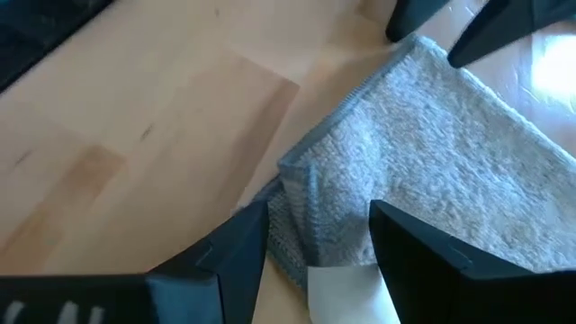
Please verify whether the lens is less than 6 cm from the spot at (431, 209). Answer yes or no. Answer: No.
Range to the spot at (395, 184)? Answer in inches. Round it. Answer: 5
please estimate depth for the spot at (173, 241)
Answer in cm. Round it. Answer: 10
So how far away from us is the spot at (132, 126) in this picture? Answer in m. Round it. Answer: 0.11
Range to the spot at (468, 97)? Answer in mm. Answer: 156
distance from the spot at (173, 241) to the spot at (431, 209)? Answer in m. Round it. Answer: 0.10
